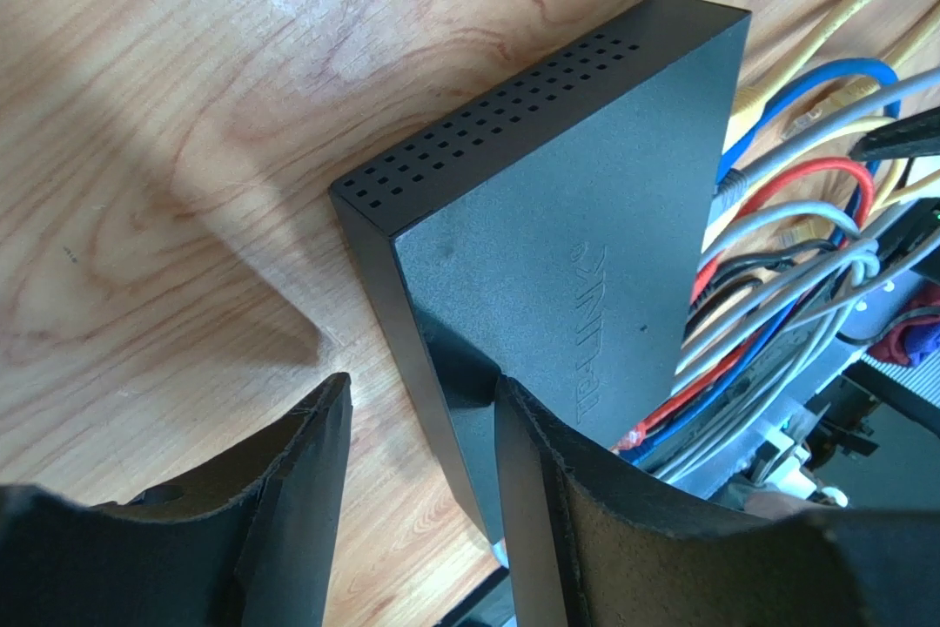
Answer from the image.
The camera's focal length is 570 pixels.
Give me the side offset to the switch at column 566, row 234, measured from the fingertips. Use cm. 3.4 centimeters to the right.
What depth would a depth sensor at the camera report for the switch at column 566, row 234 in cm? 13.3 centimeters.
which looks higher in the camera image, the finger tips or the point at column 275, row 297 The point at column 275, row 297.
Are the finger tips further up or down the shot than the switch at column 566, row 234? Down.
